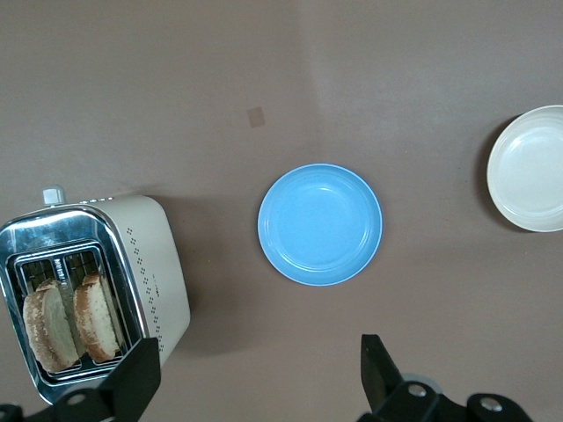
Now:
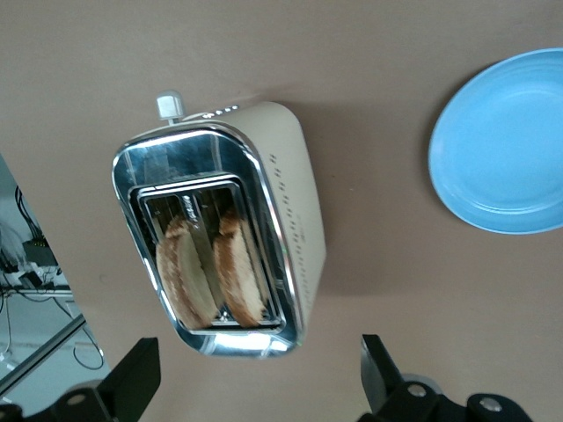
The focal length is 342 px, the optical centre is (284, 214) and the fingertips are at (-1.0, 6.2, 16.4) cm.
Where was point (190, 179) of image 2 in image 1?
[61, 246]
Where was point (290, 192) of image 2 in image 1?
[145, 257]
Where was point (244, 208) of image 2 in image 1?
[104, 266]
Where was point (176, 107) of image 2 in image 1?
[58, 197]
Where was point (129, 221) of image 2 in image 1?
[3, 282]
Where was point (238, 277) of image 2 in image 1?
[92, 315]
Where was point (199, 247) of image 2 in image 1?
[65, 301]
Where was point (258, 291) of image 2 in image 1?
[113, 333]
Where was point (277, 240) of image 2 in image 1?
[129, 289]
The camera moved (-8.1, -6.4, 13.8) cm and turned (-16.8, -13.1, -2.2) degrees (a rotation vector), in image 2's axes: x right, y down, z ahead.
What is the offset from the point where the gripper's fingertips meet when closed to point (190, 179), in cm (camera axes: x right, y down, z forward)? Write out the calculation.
Same point in image 1: (61, 246)
Lens distortion: small
With the camera's turn undone = (61, 246) rotated by (16.8, 13.1, 2.2) degrees = (158, 140)
Disparity in y = 140 - 179 = -39 px
Pixels from centre = 140 - 214 = -74 px
Depth = (focal length * move down - pixels from centre * move ahead) / disparity = (342 * (-6.4) - (-74) * 13.8) / (-39) = (-2188.8 - (-1021.2)) / (-39) = -1167.6 / (-39) = 29.9 cm
Right of the camera = (x - centre x) * depth / focal length = (190 - 284) * 29.9 / 342 = -8.2 cm
Down from the camera = (y - centre y) * depth / focal length = (179 - 214) * 29.9 / 342 = -3.1 cm
Offset = (right, down, depth) - fingertips = (-8.2, -3.1, 29.9) - (-1.0, 6.2, 16.4) = (-7.2, -9.3, 13.5) cm
Would closing now pinch that exact spot? no
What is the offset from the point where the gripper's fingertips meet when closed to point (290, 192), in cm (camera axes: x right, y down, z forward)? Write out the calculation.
Same point in image 1: (145, 257)
Lens distortion: small
With the camera's turn undone = (145, 257) rotated by (16.8, 13.1, 2.2) degrees = (230, 152)
Disparity in x = 230 - 290 = -60 px
Pixels from centre = 230 - 284 = -54 px
Depth = (focal length * move right - pixels from centre * move ahead) / disparity = (342 * (-8.1) - (-54) * 13.8) / (-60) = (-2770.2 - (-745.2)) / (-60) = -2025 / (-60) = 33.8 cm
Right of the camera = (x - centre x) * depth / focal length = (290 - 284) * 33.8 / 342 = 0.6 cm
Down from the camera = (y - centre y) * depth / focal length = (192 - 214) * 33.8 / 342 = -2.2 cm
Offset = (right, down, depth) - fingertips = (0.6, -2.2, 33.8) - (-1.0, 6.2, 16.4) = (1.6, -8.4, 17.4) cm
Would closing now pinch that exact spot? no
